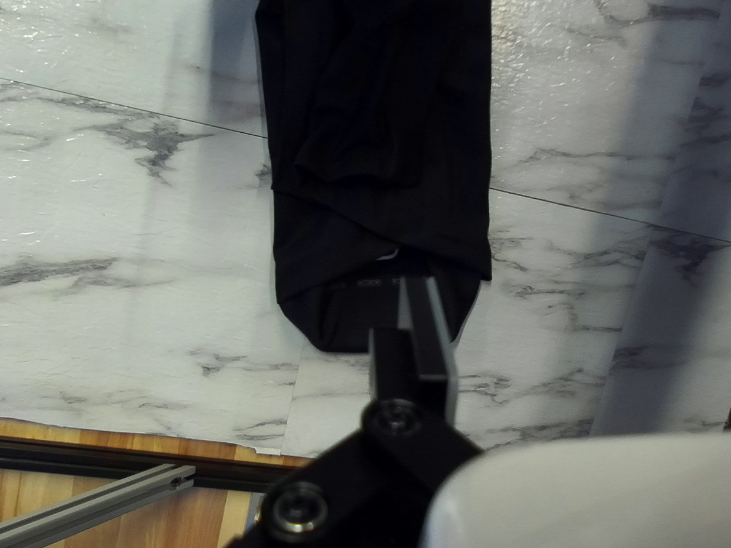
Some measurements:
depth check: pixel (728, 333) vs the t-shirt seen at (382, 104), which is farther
pixel (728, 333)

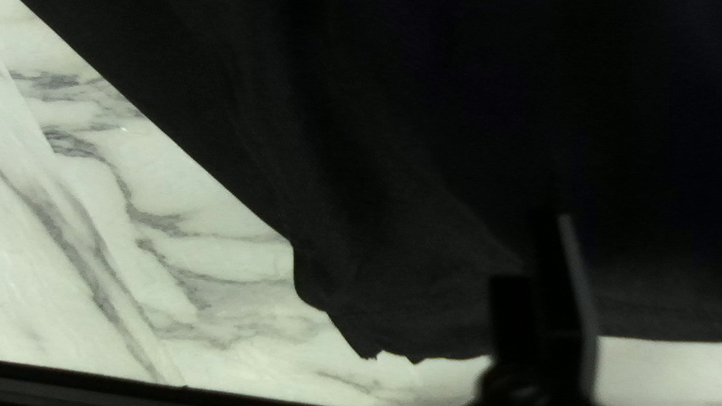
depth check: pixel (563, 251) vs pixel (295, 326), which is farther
pixel (295, 326)

